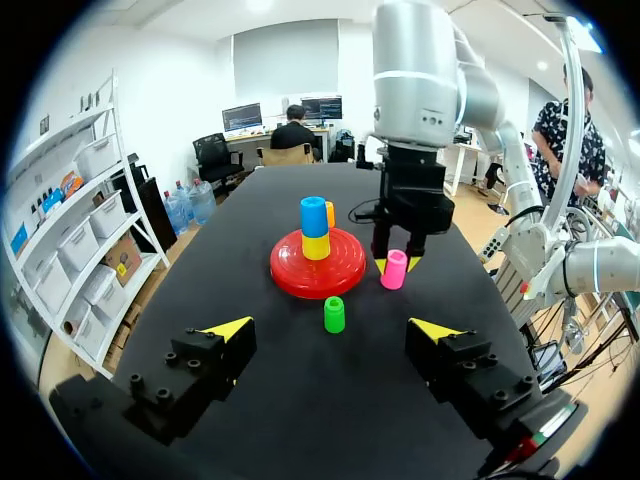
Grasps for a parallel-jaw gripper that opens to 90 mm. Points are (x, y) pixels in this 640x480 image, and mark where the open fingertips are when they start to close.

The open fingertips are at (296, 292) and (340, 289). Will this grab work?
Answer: No

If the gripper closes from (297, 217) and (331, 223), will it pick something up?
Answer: Yes

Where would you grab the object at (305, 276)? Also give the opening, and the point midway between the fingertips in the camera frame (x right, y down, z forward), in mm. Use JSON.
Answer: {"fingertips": [[295, 221], [334, 218]], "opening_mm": 62, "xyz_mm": [-24, -38, 328]}

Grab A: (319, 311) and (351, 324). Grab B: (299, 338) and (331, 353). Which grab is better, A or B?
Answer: A

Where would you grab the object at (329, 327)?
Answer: [[317, 318], [352, 318]]

